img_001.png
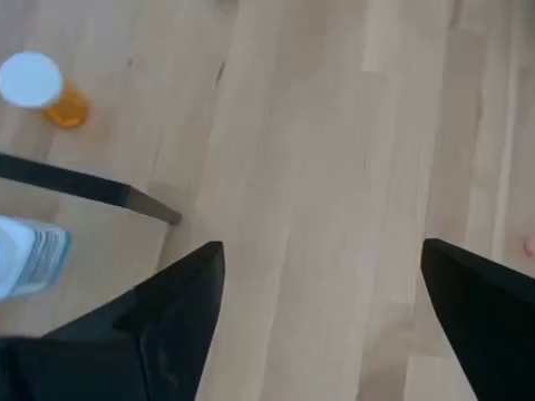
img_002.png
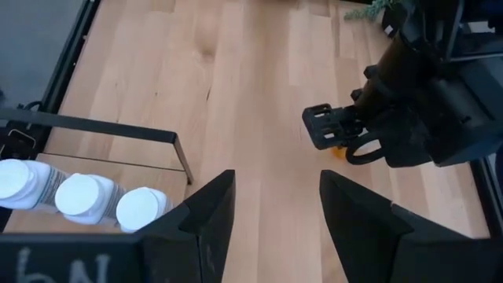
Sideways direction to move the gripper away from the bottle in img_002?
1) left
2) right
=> 2) right
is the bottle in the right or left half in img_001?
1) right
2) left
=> 2) left
